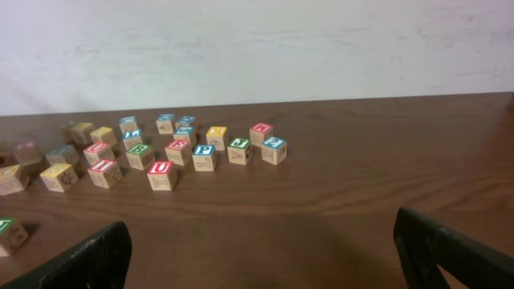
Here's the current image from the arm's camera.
Tell me how far the end effector's fingertips are from the block located at column 59, row 177.
398 millimetres.
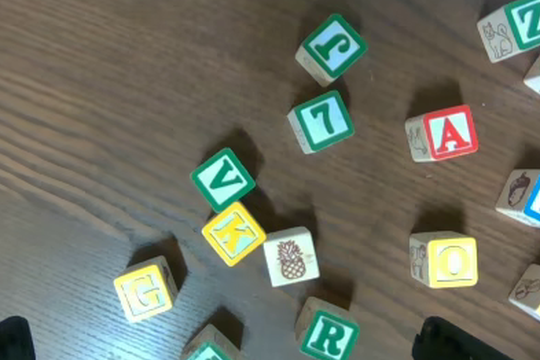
Tell me how far the end effector's fingertips are from the red-edged cube located at column 441, row 131.
233 millimetres.
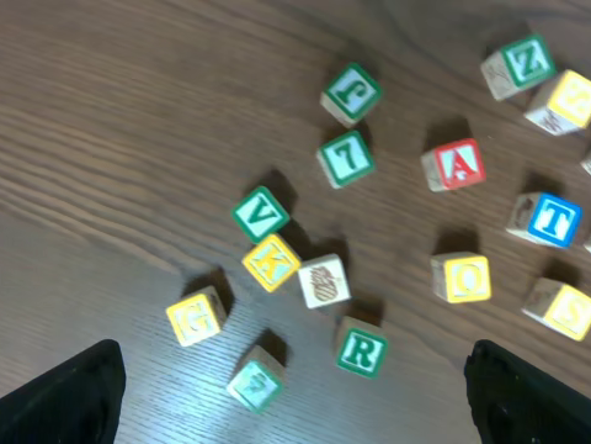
Tell me how far the end effector's fingertips are from the yellow cube located at column 271, row 263.
184 millimetres.
